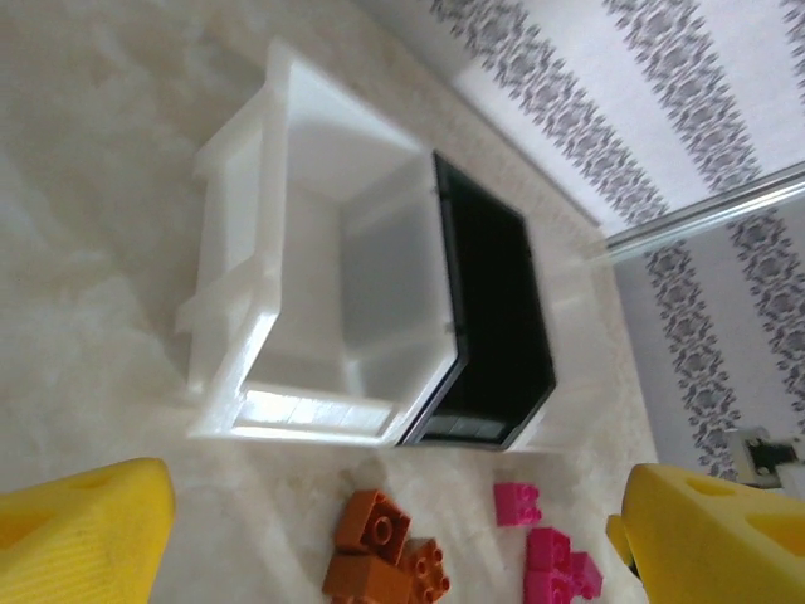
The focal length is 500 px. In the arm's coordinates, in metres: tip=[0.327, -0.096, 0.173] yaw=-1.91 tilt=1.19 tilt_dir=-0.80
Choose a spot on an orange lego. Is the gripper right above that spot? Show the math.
Orange lego: pixel (372, 527)
Going straight down, the gripper lands at: (84, 533)
Offset right in the image ≈ 0.133 m
Offset up in the image ≈ 0.012 m
Image right, in the arm's axes = (cos(yaw), sin(yaw)) = (cos(-1.91), sin(-1.91)) = (-0.333, -0.943)
Image up, in the arm's axes = (-sin(yaw), cos(yaw)) = (0.943, -0.333)
Move = offset right · image right + offset up · image up = 0.133 · (-0.333, -0.943) + 0.012 · (0.943, -0.333) = (-0.033, -0.129) m
New position = tip + move = (0.327, -0.096) + (-0.033, -0.129) = (0.294, -0.225) m
Distance to move = √((-0.033)² + (-0.129)²) = 0.133 m
Lined up (within 0.02 m)? 0.133 ≥ 0.02, so no
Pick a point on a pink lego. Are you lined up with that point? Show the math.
Pink lego: pixel (516, 497)
Going straight down, the gripper lands at: (84, 533)
Offset right in the image ≈ 0.287 m
Offset up in the image ≈ 0.046 m
Image right, in the arm's axes = (cos(yaw), sin(yaw)) = (cos(-1.91), sin(-1.91)) = (-0.333, -0.943)
Image up, in the arm's axes = (-sin(yaw), cos(yaw)) = (0.943, -0.333)
Move = offset right · image right + offset up · image up = 0.287 · (-0.333, -0.943) + 0.046 · (0.943, -0.333) = (-0.052, -0.286) m
New position = tip + move = (0.327, -0.096) + (-0.052, -0.286) = (0.275, -0.382) m
Distance to move = √((-0.052)² + (-0.286)²) = 0.291 m
Lined up (within 0.02 m)? 0.291 ≥ 0.02, so no
